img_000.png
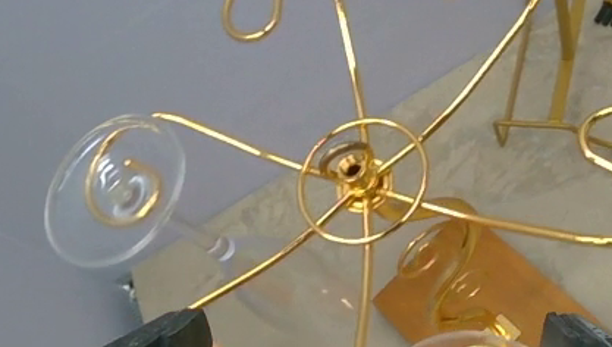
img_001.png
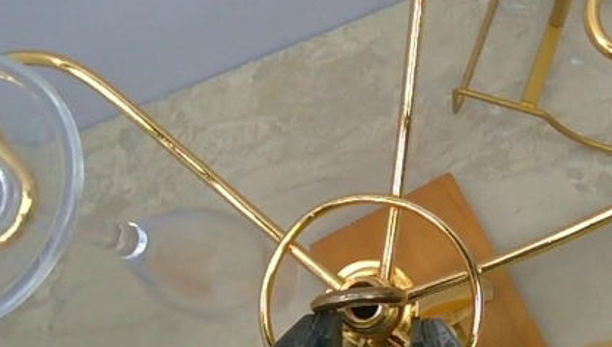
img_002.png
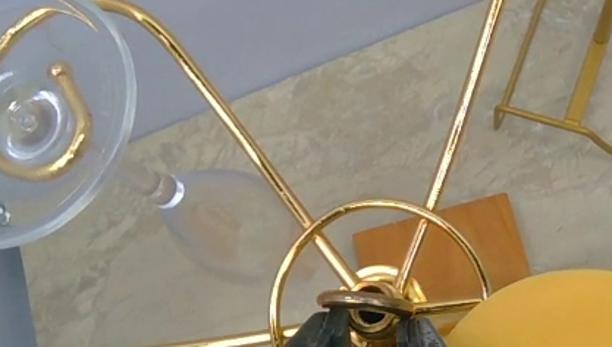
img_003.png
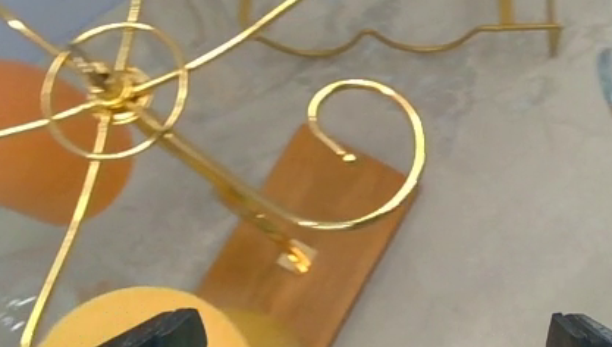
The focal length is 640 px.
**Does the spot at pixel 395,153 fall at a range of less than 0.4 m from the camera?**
no

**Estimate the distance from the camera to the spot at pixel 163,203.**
I'd say 0.598 m.

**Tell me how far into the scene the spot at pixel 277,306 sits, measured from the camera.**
Looks like 0.525 m.

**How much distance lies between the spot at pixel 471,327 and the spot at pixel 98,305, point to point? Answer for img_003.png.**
Best guess: 0.366 m.

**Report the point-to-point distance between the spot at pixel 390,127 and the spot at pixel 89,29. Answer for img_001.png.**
About 0.232 m apart.

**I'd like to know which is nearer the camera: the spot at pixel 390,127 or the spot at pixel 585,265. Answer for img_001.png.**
the spot at pixel 585,265

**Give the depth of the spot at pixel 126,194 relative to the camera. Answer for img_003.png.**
0.608 m or so.

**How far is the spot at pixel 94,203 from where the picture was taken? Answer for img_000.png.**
Its depth is about 0.287 m.

